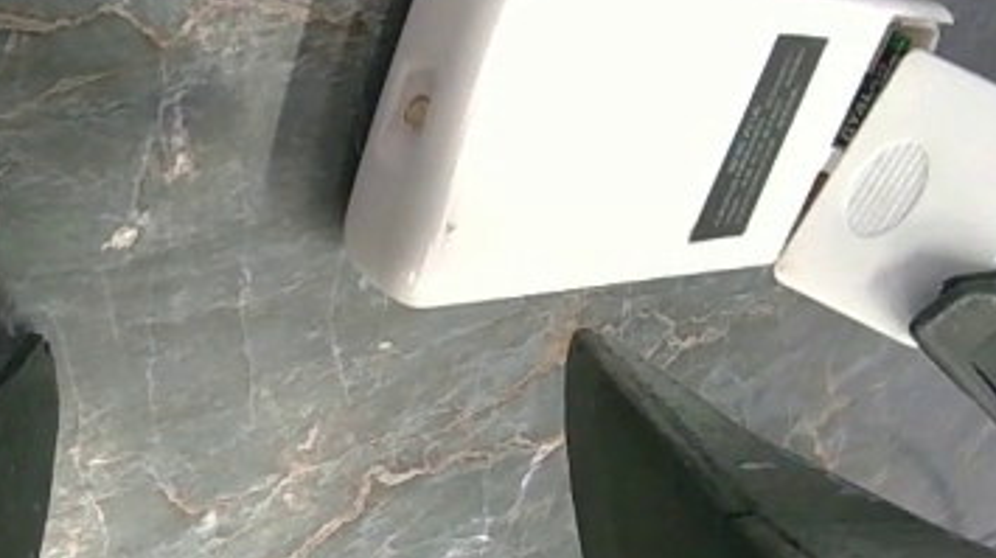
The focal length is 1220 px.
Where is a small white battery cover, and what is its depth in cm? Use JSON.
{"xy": [952, 175], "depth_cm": 20.9}
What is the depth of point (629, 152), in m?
0.178
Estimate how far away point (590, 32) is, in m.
0.161
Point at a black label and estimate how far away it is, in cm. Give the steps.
Pixel: (786, 77)
Edges: (715, 240), (802, 37)
Span in pixels = sqrt((802 - 715)**2 + (240 - 37)**2) = 221 px
True span ~ 3.6 cm
Depth = focal length * true span / span in pixels = 1220 * 3.6 / 221 = 19.9 cm
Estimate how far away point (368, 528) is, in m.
0.217
